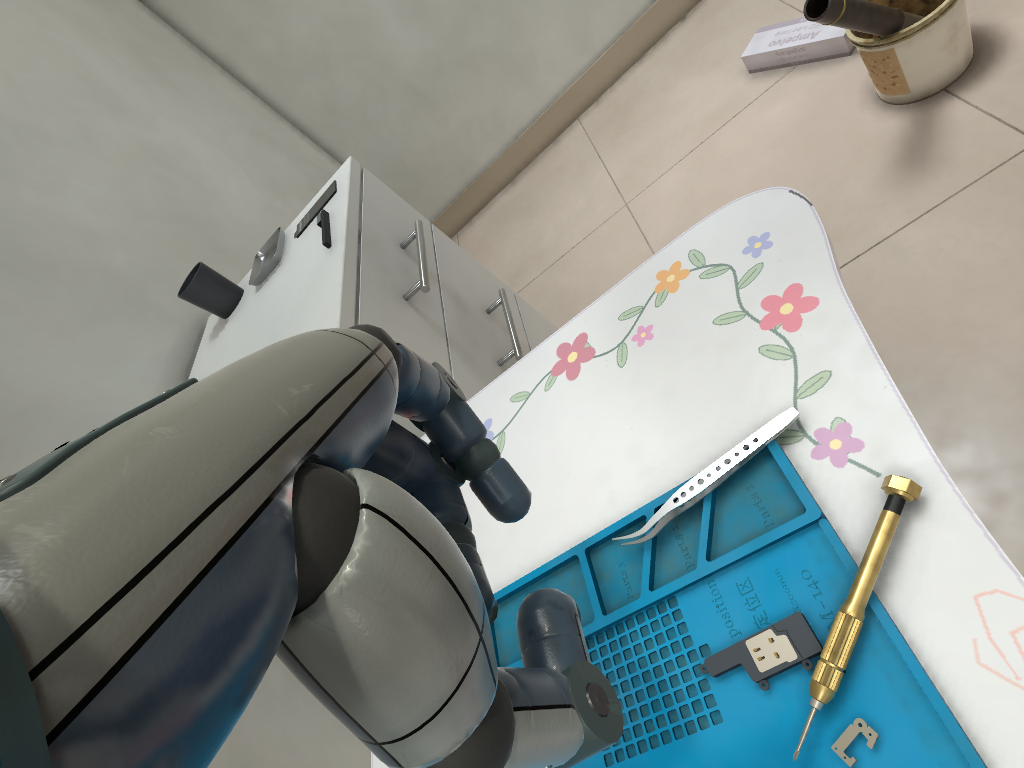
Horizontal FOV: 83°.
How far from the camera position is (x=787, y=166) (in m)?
1.247

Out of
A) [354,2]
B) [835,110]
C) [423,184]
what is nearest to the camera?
[835,110]

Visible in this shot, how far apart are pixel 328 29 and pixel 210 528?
2.010m

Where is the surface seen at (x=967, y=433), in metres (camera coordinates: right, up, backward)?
(0.636, -0.069, -0.802)

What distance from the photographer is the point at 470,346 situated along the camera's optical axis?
0.821 metres

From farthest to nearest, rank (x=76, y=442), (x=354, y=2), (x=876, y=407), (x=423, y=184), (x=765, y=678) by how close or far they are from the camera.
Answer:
(x=423, y=184) > (x=354, y=2) > (x=876, y=407) > (x=765, y=678) > (x=76, y=442)

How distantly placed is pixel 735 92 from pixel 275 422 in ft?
5.587

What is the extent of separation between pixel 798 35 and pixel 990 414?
1.009m

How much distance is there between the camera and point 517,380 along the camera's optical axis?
0.474 m

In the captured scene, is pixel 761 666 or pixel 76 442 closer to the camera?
pixel 76 442

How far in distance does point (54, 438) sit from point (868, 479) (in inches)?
35.33

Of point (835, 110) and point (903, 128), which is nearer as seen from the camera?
point (903, 128)

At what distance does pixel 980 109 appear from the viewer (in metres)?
1.010

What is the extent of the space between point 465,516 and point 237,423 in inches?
3.42

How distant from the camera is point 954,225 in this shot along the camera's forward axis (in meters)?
0.946

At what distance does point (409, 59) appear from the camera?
178.4 centimetres

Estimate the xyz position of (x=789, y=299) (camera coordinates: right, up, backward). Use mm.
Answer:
(162, 49, -336)

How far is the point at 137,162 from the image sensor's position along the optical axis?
1181 millimetres

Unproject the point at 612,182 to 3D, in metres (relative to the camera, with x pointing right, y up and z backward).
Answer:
(0.292, 0.585, -1.668)

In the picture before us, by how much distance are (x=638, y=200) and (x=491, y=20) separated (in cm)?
76.0

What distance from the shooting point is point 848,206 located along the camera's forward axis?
3.604 ft

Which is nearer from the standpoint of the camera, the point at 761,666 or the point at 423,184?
the point at 761,666

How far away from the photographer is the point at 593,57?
6.131ft
